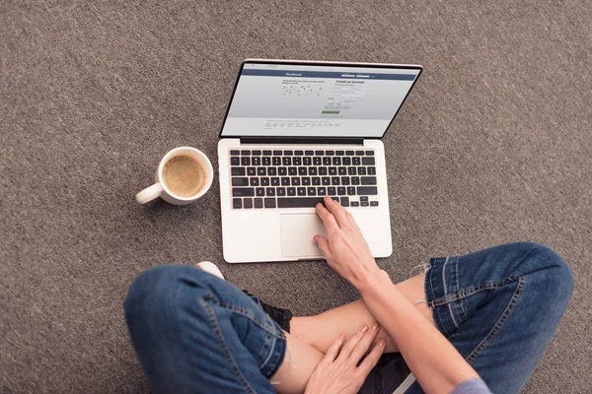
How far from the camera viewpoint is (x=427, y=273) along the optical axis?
3.45 ft

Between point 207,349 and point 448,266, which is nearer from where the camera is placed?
point 207,349

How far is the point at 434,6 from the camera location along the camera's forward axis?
1278 mm

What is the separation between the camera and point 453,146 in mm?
1233

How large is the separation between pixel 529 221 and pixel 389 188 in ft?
1.00

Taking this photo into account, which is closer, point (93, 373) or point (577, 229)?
point (93, 373)

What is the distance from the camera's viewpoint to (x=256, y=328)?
91 cm

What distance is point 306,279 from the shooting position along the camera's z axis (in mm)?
1122

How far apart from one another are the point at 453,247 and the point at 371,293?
0.82 ft

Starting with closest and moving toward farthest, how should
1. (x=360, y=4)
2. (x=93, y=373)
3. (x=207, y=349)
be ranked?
(x=207, y=349)
(x=93, y=373)
(x=360, y=4)

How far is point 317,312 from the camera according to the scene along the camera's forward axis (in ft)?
3.69

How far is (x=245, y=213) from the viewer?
1060 mm

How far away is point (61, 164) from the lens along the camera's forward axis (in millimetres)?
1048

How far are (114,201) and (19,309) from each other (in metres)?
0.24

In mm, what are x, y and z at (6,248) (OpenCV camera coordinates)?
(-486, 87, 1013)

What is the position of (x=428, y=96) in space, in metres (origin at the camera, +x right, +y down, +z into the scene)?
(0.27, -0.21, 1.25)

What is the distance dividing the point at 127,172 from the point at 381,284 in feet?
1.60

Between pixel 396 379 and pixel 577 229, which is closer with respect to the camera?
pixel 396 379

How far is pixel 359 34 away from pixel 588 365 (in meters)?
0.82

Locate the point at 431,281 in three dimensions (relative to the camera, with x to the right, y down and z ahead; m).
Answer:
(0.23, 0.15, 1.04)

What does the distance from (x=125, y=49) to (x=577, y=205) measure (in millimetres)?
964

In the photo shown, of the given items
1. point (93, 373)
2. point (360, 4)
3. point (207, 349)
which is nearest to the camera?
point (207, 349)

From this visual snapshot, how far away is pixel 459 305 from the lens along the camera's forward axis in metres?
1.00
